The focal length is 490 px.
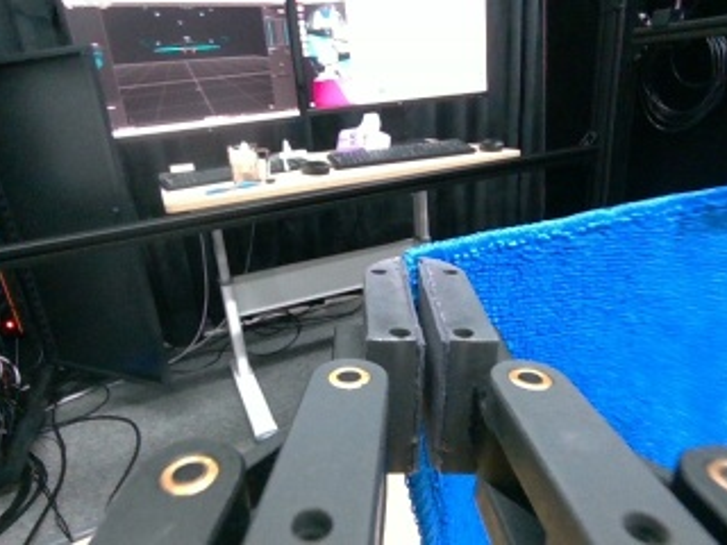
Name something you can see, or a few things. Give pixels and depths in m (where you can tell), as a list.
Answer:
- blue cloth [675, 330]
- black rail [221, 214]: 1.029 m

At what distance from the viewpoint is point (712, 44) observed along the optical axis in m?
1.201

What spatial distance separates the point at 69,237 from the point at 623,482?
3.349 ft

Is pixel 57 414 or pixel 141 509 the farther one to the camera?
pixel 57 414

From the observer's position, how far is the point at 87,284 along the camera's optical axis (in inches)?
59.14

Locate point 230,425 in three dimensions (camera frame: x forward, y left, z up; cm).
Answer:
(152.3, 41.2, -47.5)

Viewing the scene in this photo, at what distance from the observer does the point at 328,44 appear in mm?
1526

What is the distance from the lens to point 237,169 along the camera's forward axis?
4.059 feet

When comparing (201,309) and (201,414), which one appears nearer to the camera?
(201,414)

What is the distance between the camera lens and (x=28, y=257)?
876 mm

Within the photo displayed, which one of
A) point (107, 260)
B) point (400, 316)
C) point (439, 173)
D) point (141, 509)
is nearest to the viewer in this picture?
point (141, 509)

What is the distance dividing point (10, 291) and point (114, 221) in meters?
0.573

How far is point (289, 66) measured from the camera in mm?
1521

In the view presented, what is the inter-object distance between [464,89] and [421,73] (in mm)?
165

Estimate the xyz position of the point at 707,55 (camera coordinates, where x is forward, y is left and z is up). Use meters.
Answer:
(1.221, -0.857, 0.540)

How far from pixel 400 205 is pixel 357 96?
719 mm

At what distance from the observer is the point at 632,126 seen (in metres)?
1.410

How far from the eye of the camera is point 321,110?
1.584 metres
